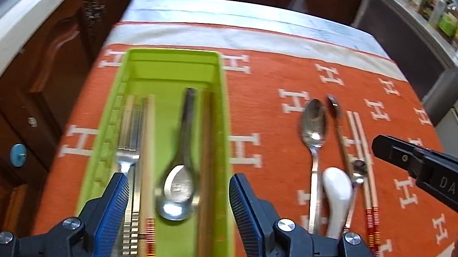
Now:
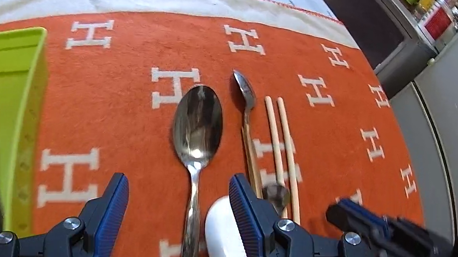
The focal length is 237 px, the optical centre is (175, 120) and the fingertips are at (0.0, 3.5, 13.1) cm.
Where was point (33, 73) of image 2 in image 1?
[223, 79]
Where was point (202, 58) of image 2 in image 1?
[307, 85]
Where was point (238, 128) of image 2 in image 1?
[333, 129]
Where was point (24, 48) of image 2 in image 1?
[199, 64]
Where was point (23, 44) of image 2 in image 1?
[198, 61]
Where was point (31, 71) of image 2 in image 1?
[223, 78]
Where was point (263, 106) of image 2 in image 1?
[346, 117]
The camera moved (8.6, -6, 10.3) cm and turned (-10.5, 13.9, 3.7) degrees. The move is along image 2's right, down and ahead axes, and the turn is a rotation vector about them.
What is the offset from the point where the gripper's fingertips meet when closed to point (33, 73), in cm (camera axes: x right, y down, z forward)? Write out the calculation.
Same point in image 1: (223, 79)
Lens distortion: too large to triangulate
Estimated depth ≈ 14.1 cm
Right of the camera ≈ -9.9 cm
Down from the camera ≈ -3.3 cm
From the fingertips = (right, down, depth) - fingertips = (-9.9, -3.3, 14.1) - (0.0, 3.5, 13.1) = (-9.9, -6.8, 1.0) cm
If I closed now, would that point be between the fingertips? no
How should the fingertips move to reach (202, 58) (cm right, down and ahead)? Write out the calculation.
Same point in image 1: (307, 85)
Lens distortion: too large to triangulate
Estimated depth ≈ 23.5 cm
Right of the camera ≈ 2.7 cm
Down from the camera ≈ -6.3 cm
From the fingertips = (right, down, depth) - fingertips = (2.7, -6.3, 23.5) - (0.0, 3.5, 13.1) = (2.7, -9.8, 10.4) cm
If I closed now, would that point be between the fingertips? no
